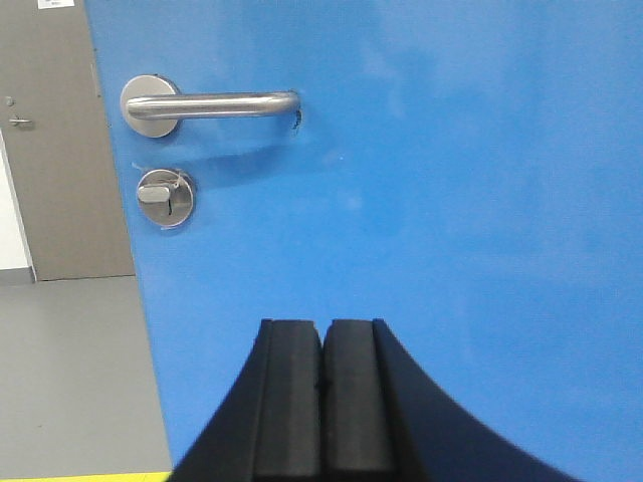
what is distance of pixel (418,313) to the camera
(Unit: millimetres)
474 millimetres
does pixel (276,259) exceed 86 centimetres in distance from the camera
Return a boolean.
False
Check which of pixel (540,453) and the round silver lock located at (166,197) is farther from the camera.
Pixel (540,453)
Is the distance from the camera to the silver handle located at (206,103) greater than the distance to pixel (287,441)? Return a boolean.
True
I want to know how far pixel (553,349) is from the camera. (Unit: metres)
0.480 metres
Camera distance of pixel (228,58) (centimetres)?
41.4 centimetres
